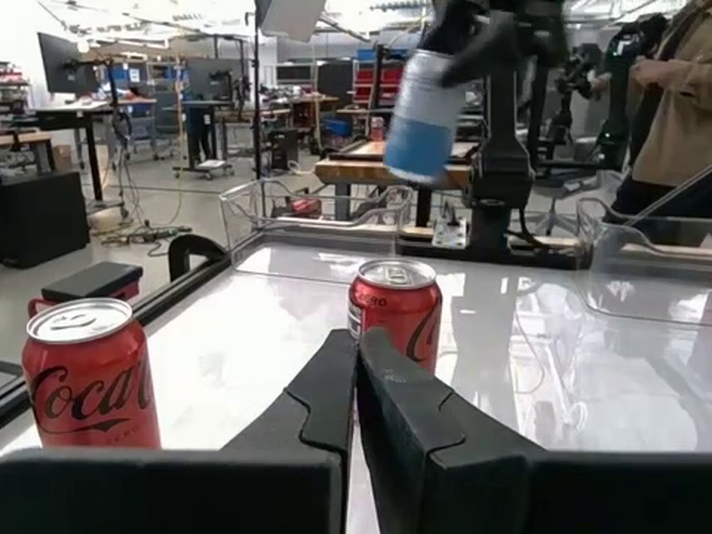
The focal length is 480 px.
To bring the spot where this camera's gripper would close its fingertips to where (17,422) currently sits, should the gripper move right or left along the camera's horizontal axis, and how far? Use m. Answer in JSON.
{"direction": "left", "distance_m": 0.268}

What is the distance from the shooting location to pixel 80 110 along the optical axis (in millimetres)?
3366

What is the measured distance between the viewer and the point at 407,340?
0.327 m

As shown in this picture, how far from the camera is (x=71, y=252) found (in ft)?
11.041

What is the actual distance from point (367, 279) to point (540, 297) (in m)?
0.376

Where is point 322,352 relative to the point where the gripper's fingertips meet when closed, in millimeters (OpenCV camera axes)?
(-7, -4, -18)

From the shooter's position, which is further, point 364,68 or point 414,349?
point 364,68

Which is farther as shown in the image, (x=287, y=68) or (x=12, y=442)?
(x=287, y=68)

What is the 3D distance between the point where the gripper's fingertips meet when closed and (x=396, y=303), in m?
0.212

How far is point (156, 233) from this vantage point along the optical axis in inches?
134.24

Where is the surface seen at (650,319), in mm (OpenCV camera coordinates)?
(334, 60, 574)

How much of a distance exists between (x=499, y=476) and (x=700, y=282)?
2.555 ft

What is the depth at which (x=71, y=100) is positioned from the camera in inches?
136.98

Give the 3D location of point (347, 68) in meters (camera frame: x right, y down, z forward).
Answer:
(-0.083, -1.849, 4.506)

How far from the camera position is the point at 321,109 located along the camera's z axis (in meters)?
4.658

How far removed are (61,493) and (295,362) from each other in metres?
0.435

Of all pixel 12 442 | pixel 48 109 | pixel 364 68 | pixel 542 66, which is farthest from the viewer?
pixel 364 68

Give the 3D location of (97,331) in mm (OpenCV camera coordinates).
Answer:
(-139, 35, 246)

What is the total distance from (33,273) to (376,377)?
3.652 meters

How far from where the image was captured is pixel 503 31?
444 mm

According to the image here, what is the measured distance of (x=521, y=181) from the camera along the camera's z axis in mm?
691

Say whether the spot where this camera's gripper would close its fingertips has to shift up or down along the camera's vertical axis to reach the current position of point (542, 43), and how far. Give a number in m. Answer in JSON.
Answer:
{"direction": "up", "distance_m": 0.215}

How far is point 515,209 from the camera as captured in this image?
0.745m

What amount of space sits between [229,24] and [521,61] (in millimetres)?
4588

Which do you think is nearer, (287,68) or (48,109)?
(48,109)

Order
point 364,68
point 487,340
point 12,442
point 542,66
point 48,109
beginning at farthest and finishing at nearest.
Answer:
point 364,68 → point 48,109 → point 487,340 → point 542,66 → point 12,442

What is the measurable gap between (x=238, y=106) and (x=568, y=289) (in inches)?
179.19
